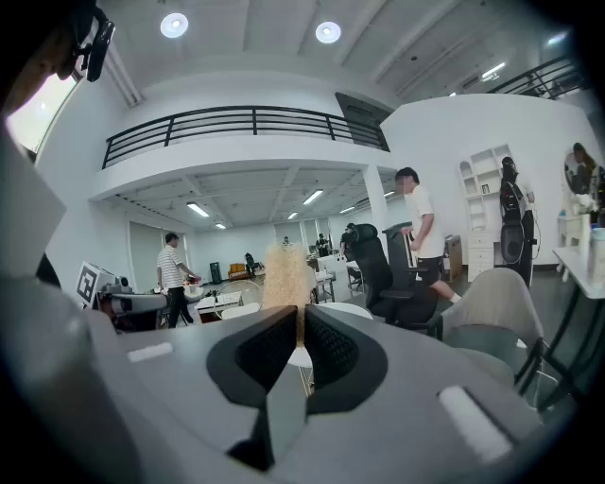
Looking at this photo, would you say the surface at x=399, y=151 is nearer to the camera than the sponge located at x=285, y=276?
nope
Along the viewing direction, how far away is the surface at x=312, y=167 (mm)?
2889
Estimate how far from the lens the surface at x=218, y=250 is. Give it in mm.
5271
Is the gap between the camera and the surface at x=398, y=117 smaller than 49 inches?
nope
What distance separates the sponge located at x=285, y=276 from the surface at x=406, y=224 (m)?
2.229
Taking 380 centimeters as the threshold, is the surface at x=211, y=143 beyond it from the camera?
nope
